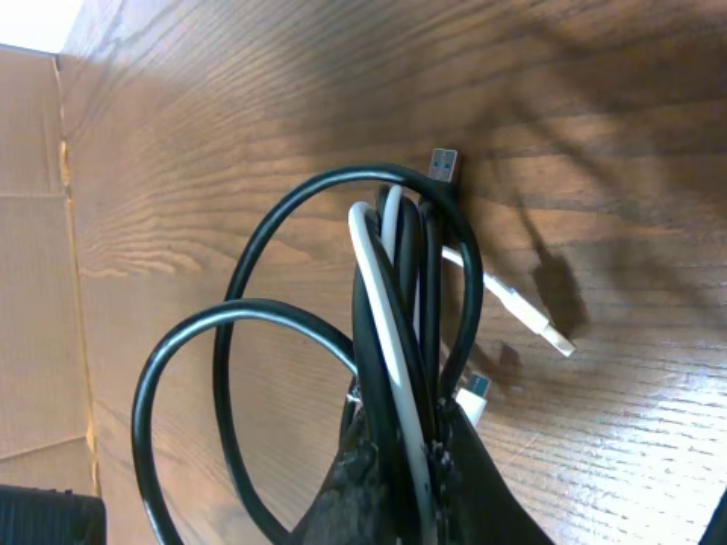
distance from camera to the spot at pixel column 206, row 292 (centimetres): 40
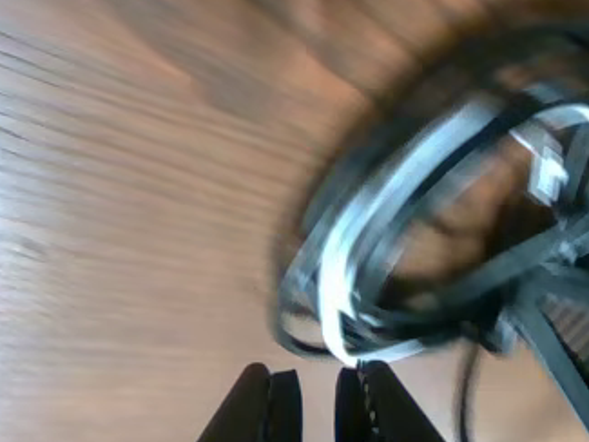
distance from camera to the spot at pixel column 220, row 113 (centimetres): 13
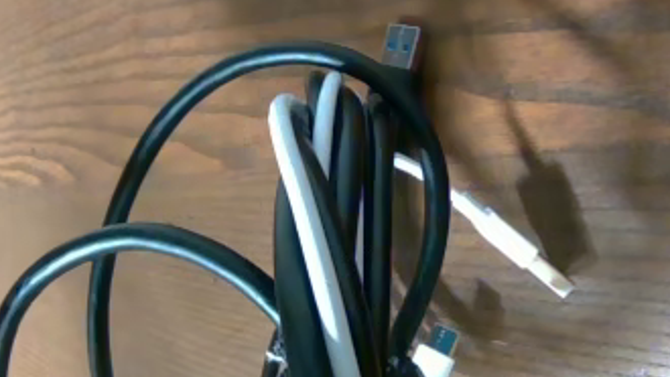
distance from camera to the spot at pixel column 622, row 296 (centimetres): 15
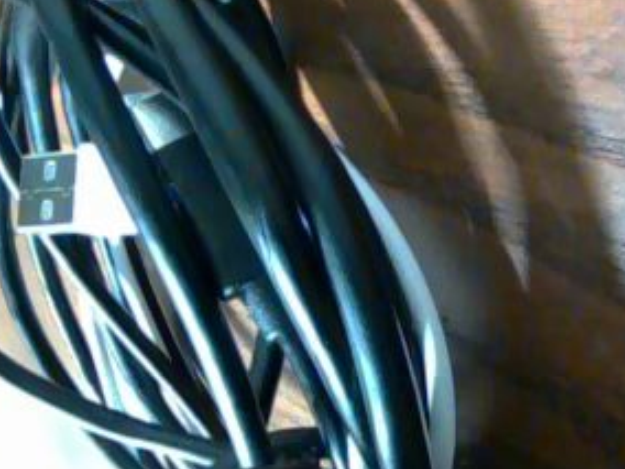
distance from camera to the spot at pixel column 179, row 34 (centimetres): 7
